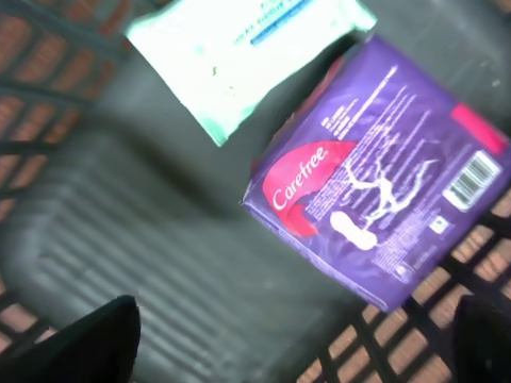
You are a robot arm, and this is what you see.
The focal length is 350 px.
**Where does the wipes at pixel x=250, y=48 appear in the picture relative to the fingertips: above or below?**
Above

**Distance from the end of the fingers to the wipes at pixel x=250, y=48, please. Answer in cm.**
Around 17.5 cm

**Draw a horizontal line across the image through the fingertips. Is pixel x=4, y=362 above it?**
No

